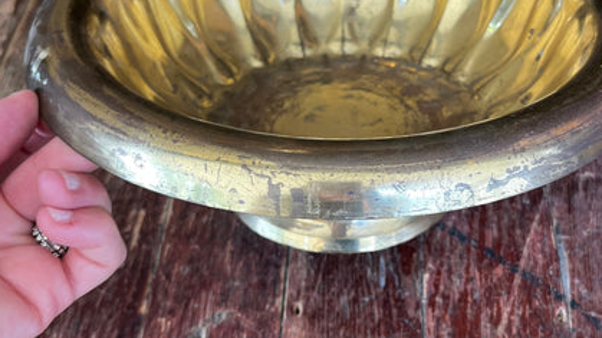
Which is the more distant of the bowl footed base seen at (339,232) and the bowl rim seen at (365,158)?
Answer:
bowl footed base
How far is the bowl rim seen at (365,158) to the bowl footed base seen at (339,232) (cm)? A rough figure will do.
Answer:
11
